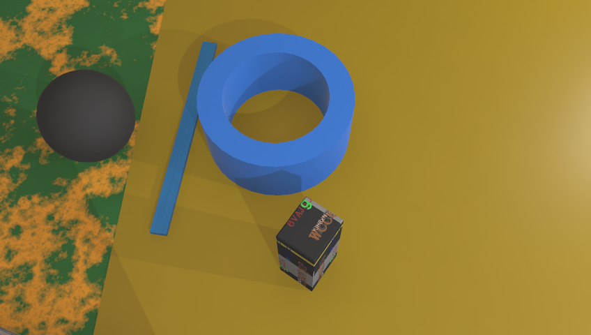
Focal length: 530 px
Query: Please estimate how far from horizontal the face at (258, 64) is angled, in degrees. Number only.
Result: 90
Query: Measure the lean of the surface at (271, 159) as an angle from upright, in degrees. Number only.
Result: 90
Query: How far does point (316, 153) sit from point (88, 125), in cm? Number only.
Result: 15.3
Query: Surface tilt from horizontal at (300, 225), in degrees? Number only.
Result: 0
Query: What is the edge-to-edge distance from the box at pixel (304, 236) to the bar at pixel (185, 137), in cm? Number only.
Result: 8.5
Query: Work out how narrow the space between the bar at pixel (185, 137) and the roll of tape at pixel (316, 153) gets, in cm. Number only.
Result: 0.9
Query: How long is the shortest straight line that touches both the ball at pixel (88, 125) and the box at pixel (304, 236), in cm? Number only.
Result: 14.1
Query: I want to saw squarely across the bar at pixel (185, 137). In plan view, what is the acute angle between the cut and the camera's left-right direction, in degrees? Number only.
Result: 9
